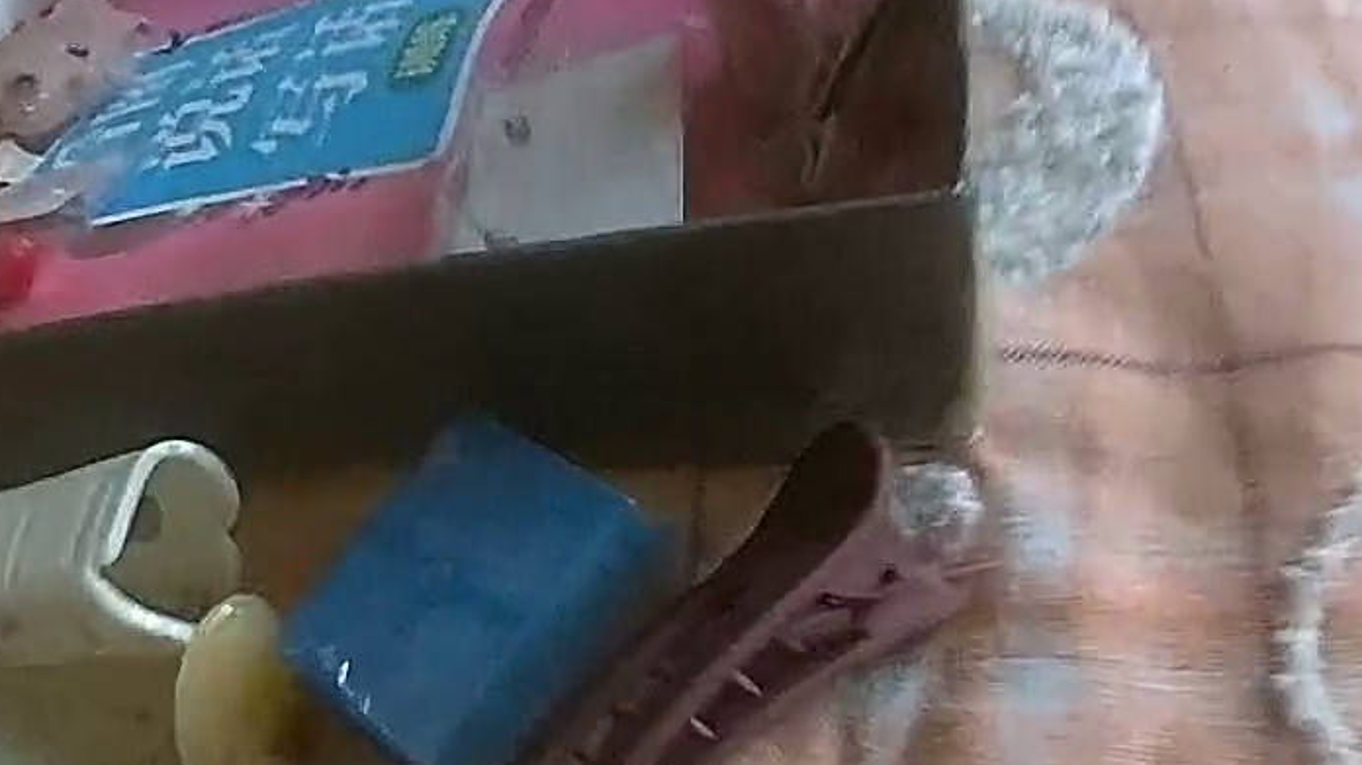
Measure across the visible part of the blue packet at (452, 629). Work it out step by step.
Actual span ≈ 4.1 cm
Edges: (364, 736), (585, 470)
Span in pixels = sqrt((585 - 364)^2 + (736 - 470)^2) = 346 px
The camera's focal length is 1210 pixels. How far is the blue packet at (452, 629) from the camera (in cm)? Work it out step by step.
Distance = focal length * actual span / span in pixels = 1210 * 4.1 / 346 = 14.3 cm
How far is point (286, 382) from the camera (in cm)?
16.3
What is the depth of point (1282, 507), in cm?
13.2
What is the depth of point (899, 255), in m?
0.126
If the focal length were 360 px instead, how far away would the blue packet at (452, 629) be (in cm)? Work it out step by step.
Distance = focal length * actual span / span in pixels = 360 * 4.1 / 346 = 4.3 cm
